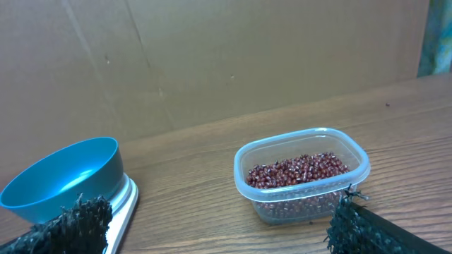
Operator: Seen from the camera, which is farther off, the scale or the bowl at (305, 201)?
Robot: the scale
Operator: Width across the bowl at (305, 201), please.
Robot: 151 millimetres
